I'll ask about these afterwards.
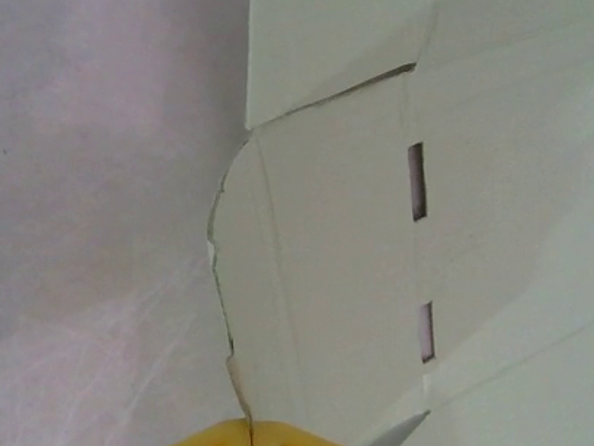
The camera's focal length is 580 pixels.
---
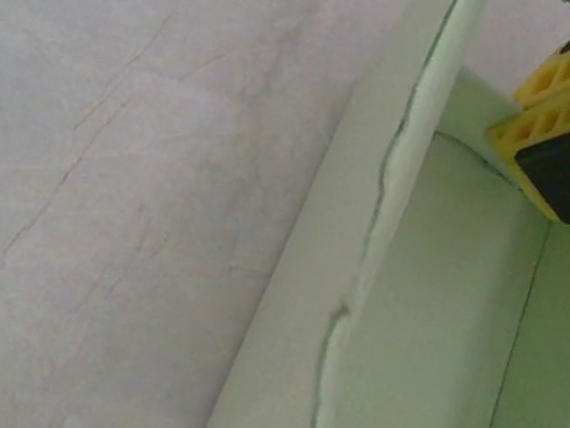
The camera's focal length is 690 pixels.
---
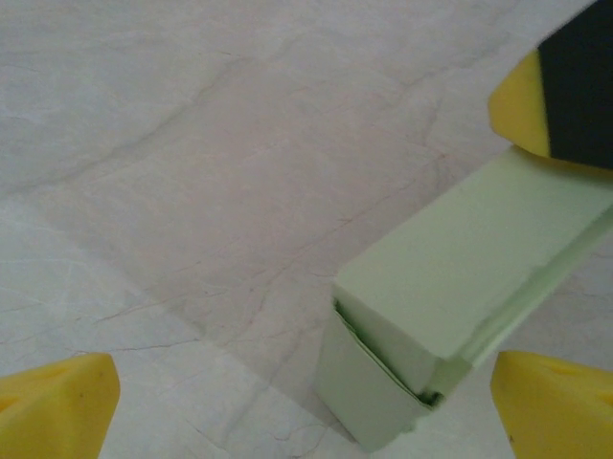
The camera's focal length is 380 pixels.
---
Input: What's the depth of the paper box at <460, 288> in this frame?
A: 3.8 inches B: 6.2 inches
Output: A: 3.8 inches
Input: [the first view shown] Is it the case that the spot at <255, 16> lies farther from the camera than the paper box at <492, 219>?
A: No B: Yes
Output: A: No
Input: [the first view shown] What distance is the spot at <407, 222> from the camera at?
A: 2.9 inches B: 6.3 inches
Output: B: 6.3 inches
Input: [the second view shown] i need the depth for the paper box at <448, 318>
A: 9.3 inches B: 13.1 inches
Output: A: 9.3 inches
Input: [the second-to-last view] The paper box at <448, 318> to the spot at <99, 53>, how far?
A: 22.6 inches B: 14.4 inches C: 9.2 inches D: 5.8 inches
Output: D: 5.8 inches
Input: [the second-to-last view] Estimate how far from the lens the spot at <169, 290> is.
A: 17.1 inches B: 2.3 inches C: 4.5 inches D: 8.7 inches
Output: D: 8.7 inches
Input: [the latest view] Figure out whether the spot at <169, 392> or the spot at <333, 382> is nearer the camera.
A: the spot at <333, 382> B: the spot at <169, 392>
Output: A: the spot at <333, 382>
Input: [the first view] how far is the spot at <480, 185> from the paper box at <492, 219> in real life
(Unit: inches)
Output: 0.5 inches.
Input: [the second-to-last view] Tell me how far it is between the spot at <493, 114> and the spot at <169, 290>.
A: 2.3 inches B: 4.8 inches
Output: B: 4.8 inches
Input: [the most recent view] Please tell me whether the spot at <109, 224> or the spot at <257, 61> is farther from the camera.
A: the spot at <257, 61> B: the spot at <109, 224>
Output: A: the spot at <257, 61>
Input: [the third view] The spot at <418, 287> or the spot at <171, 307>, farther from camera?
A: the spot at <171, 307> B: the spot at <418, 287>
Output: A: the spot at <171, 307>
